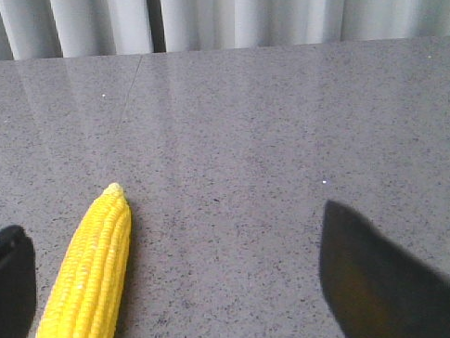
Query: What move do the gripper fingers need, in their own frame, to reach the corn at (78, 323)?
Result: Using the gripper's own axes, the move from the fingertips to the corn is 6.2 cm to the left, 14.3 cm down and 12.8 cm forward.
